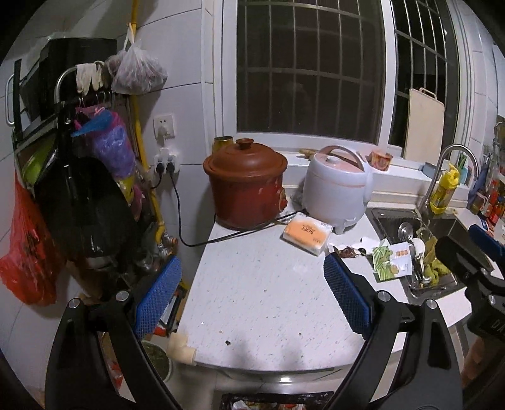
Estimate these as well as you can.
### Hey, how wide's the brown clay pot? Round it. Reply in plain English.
The width of the brown clay pot is 8 in.

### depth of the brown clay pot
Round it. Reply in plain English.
The brown clay pot lies at roughly 18 in from the camera.

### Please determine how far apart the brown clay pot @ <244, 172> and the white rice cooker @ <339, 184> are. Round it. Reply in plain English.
The brown clay pot @ <244, 172> and the white rice cooker @ <339, 184> are 10 in apart.

